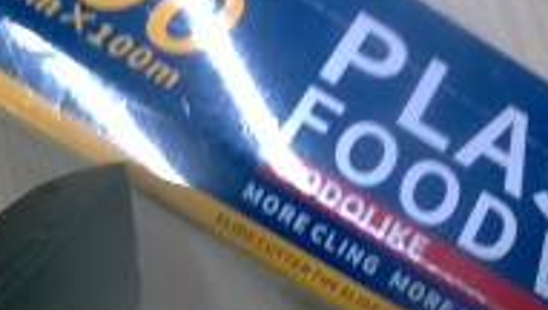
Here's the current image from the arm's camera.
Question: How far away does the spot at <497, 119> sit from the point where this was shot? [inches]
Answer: I'd say 3.9 inches.

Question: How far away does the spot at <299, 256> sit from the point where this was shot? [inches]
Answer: I'd say 3.7 inches.

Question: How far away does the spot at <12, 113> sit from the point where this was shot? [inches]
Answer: I'd say 3.9 inches.

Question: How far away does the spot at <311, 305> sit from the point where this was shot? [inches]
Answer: I'd say 5.6 inches.

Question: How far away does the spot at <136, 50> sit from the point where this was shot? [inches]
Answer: I'd say 3.9 inches.

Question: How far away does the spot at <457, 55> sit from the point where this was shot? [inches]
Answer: I'd say 4.0 inches.

